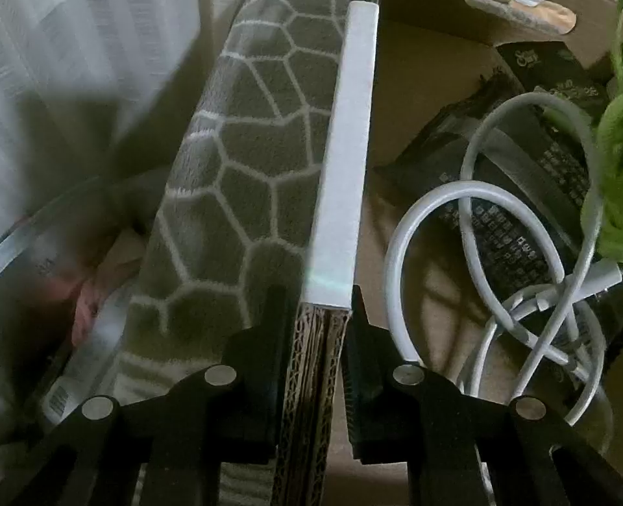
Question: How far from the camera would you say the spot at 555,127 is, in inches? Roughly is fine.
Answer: 4 in, roughly.

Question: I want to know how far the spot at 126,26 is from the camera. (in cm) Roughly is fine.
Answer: I'd say 23 cm.

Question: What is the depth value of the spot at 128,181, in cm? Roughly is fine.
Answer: Roughly 37 cm.

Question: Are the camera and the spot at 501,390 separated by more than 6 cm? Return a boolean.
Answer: true

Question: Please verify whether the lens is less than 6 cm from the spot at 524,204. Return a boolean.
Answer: false

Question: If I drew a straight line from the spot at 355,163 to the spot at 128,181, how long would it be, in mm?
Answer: approx 347 mm

